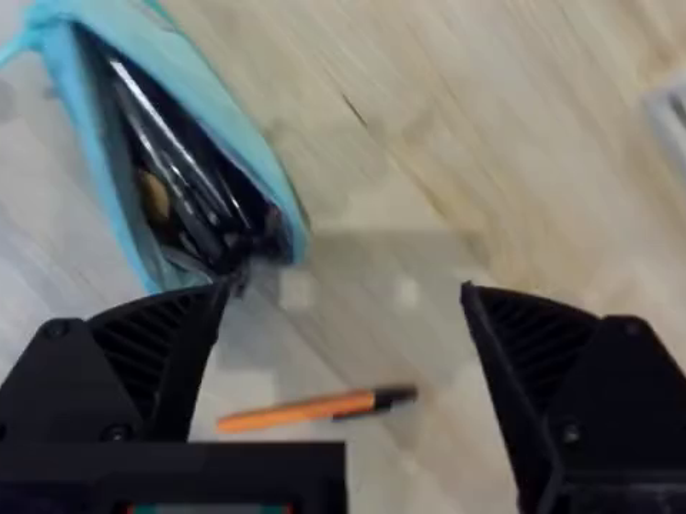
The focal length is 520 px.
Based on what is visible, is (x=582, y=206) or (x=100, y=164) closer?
(x=100, y=164)

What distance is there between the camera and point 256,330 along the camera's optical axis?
0.376m

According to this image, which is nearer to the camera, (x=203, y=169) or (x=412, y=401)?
(x=203, y=169)

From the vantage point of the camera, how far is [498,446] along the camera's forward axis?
40.3 cm

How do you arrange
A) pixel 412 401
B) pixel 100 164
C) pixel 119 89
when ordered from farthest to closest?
pixel 412 401 → pixel 119 89 → pixel 100 164

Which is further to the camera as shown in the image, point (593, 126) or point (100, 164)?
point (593, 126)

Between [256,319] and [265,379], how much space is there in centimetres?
4.4

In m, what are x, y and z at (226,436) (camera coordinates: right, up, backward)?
(-0.084, -0.130, -0.380)

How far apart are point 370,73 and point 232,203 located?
139mm

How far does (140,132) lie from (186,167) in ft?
0.112

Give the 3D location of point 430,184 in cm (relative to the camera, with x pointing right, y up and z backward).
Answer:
(6.4, 5.3, -38.4)

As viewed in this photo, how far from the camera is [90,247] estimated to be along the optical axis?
35.9 centimetres

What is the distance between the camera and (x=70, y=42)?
264 millimetres

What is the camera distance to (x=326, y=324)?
0.382 m

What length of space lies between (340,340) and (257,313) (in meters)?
0.063

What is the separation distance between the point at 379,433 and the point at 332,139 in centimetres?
22.0

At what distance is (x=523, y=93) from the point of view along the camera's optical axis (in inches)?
15.29

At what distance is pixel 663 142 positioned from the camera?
402mm

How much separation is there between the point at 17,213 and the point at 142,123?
11.5cm

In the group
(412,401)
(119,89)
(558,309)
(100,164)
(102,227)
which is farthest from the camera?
(412,401)

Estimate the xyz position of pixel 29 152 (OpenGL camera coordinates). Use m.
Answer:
(-0.212, 0.071, -0.350)

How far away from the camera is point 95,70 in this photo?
0.284m

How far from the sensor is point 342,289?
381 millimetres
